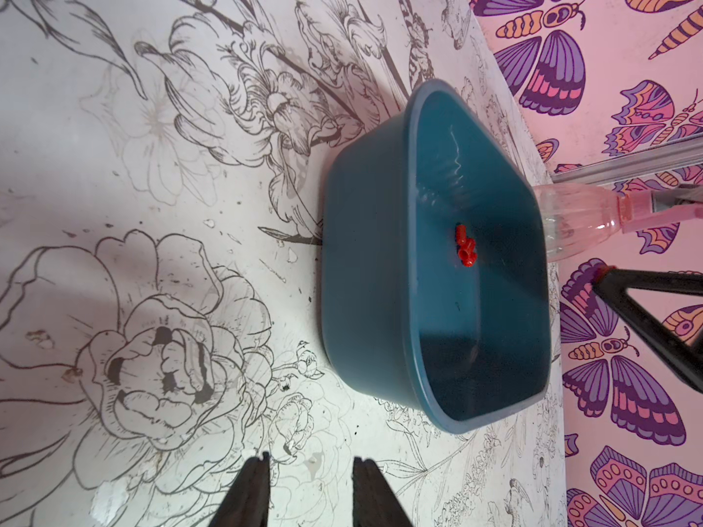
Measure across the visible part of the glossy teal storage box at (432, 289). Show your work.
True span ≈ 14.3 cm
Endpoints: (421, 85), (441, 429)
Span in pixels = √((441 - 421)² + (429 - 85)²) = 345 px
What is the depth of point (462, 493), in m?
0.299
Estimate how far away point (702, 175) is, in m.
0.588
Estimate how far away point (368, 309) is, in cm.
14.8
